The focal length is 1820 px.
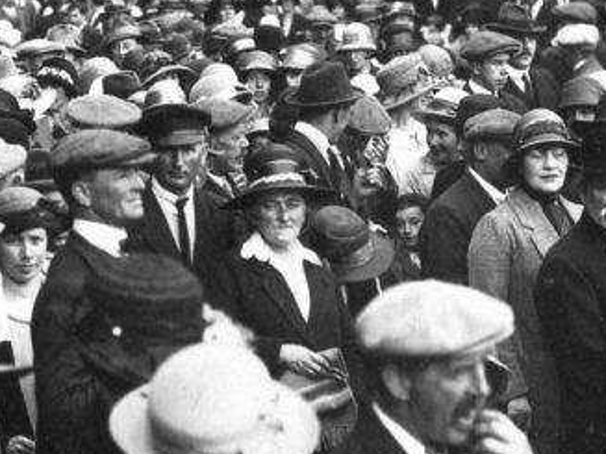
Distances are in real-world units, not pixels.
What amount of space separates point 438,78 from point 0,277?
14.8 ft

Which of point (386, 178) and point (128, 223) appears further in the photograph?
point (386, 178)

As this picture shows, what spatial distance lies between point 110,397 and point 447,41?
1040 centimetres

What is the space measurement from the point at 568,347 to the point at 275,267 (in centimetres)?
105

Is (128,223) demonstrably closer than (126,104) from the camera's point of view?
Yes

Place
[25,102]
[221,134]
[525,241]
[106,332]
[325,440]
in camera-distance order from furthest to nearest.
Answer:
1. [25,102]
2. [221,134]
3. [525,241]
4. [325,440]
5. [106,332]

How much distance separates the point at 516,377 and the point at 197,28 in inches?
335

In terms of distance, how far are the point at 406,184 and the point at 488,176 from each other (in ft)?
4.24

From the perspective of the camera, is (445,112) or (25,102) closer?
(445,112)

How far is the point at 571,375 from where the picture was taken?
21.2 ft

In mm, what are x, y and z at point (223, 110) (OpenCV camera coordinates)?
(-379, -556, 8677)

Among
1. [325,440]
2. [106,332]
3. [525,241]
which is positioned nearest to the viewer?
[106,332]

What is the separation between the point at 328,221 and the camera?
6894 millimetres

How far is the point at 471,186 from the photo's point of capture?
7.87 meters

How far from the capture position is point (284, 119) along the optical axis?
9.71m

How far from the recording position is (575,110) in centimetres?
976

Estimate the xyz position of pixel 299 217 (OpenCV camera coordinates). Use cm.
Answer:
(-1, -3, 660)

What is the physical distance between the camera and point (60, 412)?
4.88 metres

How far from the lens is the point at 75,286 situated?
536 cm

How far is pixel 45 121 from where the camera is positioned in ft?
35.5

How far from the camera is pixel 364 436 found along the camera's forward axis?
419 centimetres

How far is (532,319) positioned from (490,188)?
3.40ft

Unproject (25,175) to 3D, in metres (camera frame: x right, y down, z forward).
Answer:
(-1.22, -0.23, 7.97)
